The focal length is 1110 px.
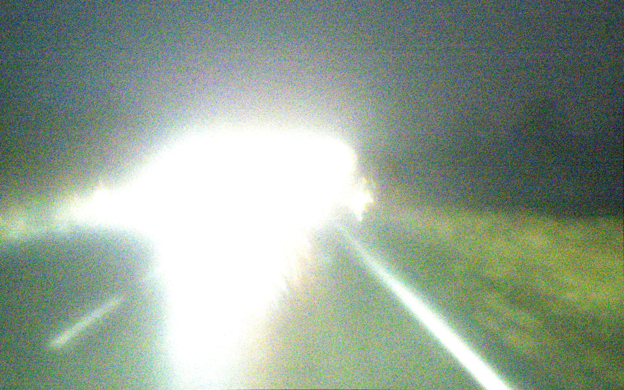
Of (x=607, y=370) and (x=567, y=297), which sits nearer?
(x=607, y=370)

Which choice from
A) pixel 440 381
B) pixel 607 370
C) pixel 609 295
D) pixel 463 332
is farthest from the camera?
pixel 609 295

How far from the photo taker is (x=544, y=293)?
16803 mm

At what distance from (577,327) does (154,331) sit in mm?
4989

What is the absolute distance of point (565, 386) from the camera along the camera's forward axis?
27.7 ft

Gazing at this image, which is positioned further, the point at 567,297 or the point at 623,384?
the point at 567,297

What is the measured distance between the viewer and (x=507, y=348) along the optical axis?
1029 centimetres

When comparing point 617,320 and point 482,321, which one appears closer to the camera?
point 482,321

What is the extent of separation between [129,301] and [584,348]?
18.6 ft

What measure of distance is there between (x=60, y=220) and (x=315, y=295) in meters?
25.7

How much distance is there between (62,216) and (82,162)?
371 inches

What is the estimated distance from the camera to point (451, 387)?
812 centimetres

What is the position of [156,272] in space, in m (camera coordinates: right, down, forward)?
(-2.41, 1.26, 17.43)

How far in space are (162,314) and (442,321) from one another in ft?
10.1

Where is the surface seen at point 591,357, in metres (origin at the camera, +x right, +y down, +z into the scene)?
(2.50, 1.47, 9.88)

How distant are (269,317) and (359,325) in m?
1.09

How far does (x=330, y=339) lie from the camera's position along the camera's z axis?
10.4m

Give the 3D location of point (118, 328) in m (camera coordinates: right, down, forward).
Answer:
(-1.92, 1.36, 11.12)

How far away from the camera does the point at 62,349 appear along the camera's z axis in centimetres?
1007

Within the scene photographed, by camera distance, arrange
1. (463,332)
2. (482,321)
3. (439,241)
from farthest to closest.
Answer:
(439,241), (482,321), (463,332)

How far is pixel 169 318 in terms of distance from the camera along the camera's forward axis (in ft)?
39.0

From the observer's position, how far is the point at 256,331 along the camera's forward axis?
1115 centimetres

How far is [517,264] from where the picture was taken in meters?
20.4
